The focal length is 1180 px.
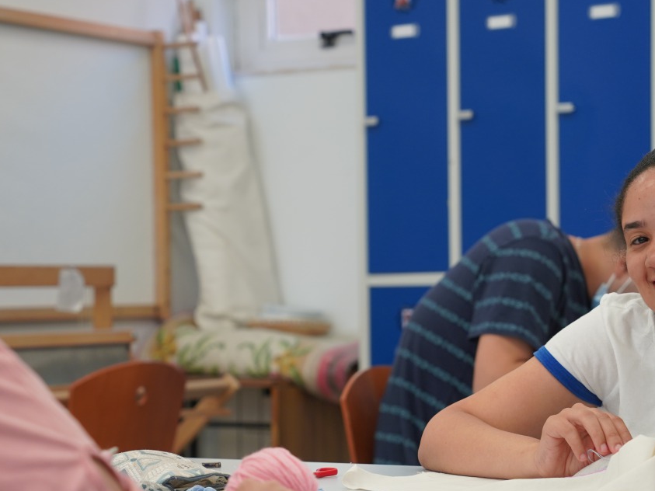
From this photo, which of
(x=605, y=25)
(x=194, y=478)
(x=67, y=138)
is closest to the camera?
(x=194, y=478)

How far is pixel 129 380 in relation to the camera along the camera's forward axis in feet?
8.26

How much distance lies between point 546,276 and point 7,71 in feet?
8.97

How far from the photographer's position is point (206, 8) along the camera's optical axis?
200 inches

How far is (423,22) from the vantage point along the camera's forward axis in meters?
4.07

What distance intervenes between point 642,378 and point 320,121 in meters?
3.28

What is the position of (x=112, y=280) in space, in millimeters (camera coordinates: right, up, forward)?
(-719, -117, 3998)

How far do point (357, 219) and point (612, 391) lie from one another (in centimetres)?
279

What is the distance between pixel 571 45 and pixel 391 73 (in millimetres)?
666

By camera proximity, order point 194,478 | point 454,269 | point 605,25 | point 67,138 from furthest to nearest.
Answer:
1. point 67,138
2. point 605,25
3. point 454,269
4. point 194,478

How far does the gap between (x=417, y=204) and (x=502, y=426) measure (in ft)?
8.04

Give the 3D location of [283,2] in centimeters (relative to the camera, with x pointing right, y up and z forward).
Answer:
(-19, 103, 510)

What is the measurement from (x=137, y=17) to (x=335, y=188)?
3.45 ft

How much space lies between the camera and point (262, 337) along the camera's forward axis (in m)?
4.36

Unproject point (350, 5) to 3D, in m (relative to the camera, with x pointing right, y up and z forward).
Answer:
(0.10, 1.00, 4.94)

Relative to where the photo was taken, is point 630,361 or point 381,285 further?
point 381,285

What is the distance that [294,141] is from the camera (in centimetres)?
489

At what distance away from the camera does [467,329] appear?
2.34m

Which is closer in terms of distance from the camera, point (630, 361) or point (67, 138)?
point (630, 361)

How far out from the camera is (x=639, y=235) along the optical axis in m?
1.66

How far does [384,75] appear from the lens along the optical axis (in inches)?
164

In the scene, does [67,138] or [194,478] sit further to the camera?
[67,138]

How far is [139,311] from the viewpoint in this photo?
4.72m
